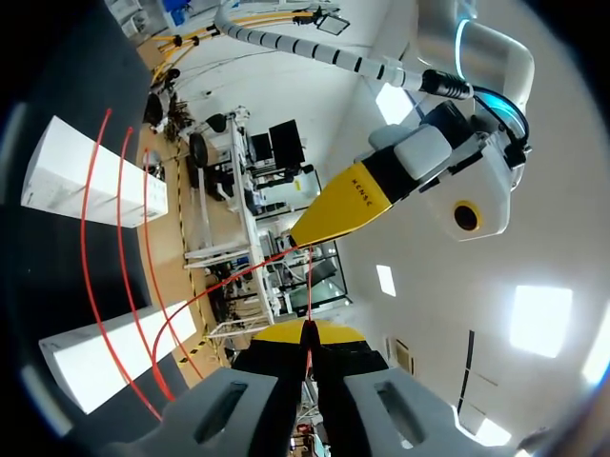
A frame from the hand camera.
- Does the spot at pixel <204, 352> or the spot at pixel <335, 89> sit farther from the camera?
- The spot at pixel <335, 89>.
- Taking depth into account, what's the distance between the spot at pixel <388, 200> and the spot at pixel <354, 311>?
- 5.00 meters.
- Which of the spot at pixel <354, 311> and the spot at pixel <241, 279> is at the greater distance from the camera?
- The spot at pixel <354, 311>.
- I'd like the distance from the camera to the spot at pixel <388, 200>.
- 0.09 meters.
- Of the spot at pixel <165, 136> and the spot at pixel <437, 279>, is the latter farther from the camera?
- Yes.
- Judging from the image, how far is the spot at pixel <165, 136> from the spot at pixel <204, 352>?
- 2.20 meters.
